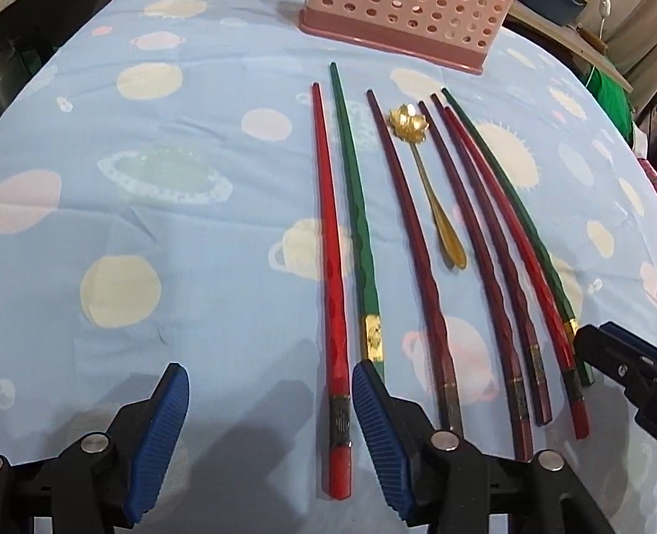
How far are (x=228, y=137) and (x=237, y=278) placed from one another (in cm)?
8.9

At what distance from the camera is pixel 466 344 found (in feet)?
0.546

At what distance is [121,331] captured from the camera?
0.130 meters

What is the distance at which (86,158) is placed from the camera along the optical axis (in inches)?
6.54

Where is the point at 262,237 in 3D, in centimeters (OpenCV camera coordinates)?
(-2.9, -1.3, 16.8)

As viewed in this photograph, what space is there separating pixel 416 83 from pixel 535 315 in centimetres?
19.8

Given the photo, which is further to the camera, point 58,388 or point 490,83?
point 490,83

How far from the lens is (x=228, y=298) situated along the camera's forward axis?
14.9 centimetres

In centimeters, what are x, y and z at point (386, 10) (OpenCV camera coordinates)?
(5.9, -21.7, 26.8)

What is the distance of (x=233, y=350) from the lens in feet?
0.456

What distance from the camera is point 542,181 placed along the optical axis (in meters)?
0.252

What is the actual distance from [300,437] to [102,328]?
3.47 inches

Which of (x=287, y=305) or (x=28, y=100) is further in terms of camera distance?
(x=28, y=100)

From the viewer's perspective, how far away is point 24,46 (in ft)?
1.126

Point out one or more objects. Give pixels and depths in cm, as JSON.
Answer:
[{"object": "pink perforated utensil holder", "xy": [409, 5], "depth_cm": 26.2}, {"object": "gold flower-bowl spoon", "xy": [447, 239], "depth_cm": 19.2}, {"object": "blue patterned tablecloth", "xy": [144, 239], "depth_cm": 15.2}]

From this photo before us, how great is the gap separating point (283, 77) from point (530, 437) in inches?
10.24

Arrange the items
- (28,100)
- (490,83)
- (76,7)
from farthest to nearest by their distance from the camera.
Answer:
(76,7), (490,83), (28,100)

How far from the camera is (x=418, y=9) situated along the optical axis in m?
0.268
